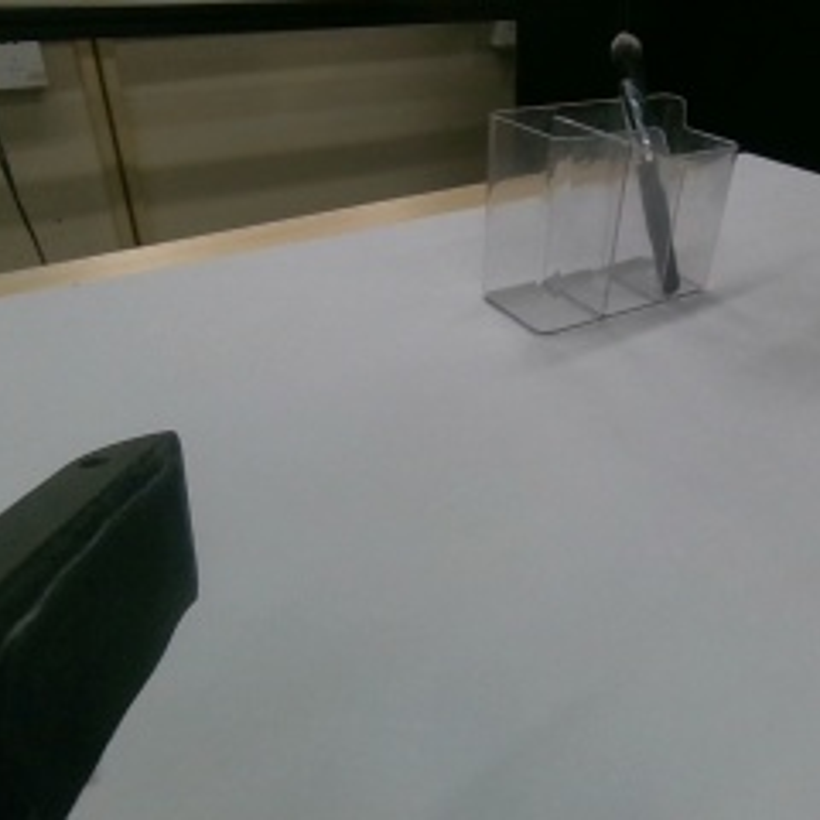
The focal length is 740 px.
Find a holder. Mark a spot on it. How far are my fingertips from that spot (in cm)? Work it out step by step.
Where the fingertips would meet: at (529, 460), depth ≈ 11.4 cm
Holder: at (579, 268), depth ≈ 37.3 cm
Ahead = object depth − fingertip depth = 37.3 − 11.4 = 25.9 cm
Right of the fingertips ≈ 4.7 cm
Down from the fingertips ≈ -7.9 cm
Distance = √(ahead² + right² + down²) = √(25.9² + 4.7² + (-7.9)²) = 27.5 cm
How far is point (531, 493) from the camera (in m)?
0.280
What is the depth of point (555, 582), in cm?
24.3
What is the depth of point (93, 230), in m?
1.415
